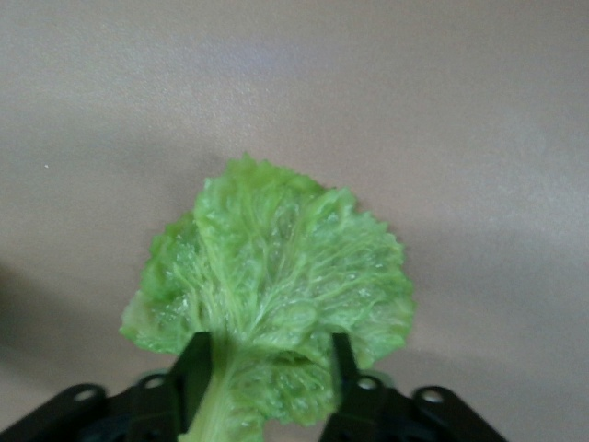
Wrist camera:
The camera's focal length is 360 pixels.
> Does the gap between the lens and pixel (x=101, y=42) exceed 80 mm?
Yes
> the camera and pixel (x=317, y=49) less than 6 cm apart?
No
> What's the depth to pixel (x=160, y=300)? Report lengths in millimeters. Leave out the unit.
155
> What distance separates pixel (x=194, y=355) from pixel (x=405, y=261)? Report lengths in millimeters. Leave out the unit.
99
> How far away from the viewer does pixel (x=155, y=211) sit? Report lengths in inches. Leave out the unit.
6.5
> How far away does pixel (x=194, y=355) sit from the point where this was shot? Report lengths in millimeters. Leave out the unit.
137
